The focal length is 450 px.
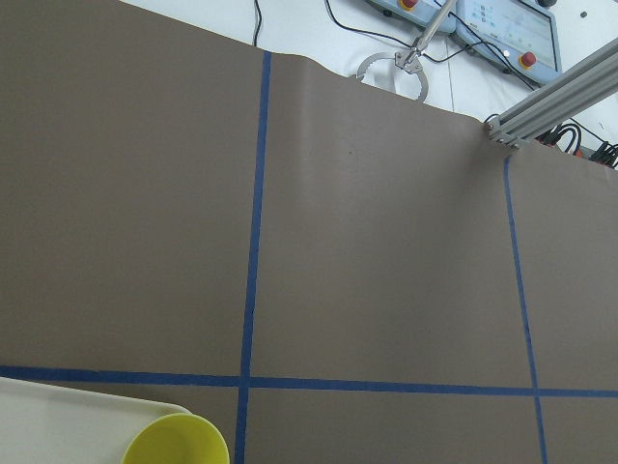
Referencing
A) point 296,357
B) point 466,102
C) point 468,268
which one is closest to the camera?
point 296,357

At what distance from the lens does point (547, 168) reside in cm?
74.9

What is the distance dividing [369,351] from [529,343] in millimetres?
258

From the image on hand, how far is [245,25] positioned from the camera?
70.3cm

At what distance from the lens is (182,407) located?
0.405 m

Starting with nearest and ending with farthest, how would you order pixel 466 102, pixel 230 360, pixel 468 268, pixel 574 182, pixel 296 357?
pixel 230 360 → pixel 296 357 → pixel 468 268 → pixel 574 182 → pixel 466 102

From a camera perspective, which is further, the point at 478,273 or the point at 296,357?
the point at 478,273

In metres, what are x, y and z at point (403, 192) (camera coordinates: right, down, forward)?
(0.124, -0.055, 0.596)

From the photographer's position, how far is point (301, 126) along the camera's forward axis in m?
0.556

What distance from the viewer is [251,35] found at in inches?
27.63

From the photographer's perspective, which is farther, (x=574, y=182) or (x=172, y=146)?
(x=574, y=182)

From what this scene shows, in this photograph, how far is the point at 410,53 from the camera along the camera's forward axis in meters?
0.777

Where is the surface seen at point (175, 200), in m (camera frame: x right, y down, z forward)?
(-0.138, -0.035, 0.461)

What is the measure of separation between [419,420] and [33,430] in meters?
0.379

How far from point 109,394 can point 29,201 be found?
186 mm

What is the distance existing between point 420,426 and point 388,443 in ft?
0.152

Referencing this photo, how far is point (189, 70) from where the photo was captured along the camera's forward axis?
1.682 feet

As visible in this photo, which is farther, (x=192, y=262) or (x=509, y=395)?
(x=509, y=395)

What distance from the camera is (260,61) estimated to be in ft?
1.835

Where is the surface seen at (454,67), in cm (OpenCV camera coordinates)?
(28.8, -33.3, 89.3)

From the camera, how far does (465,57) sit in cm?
91.7

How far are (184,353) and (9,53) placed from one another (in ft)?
1.102

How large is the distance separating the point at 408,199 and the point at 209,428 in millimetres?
383
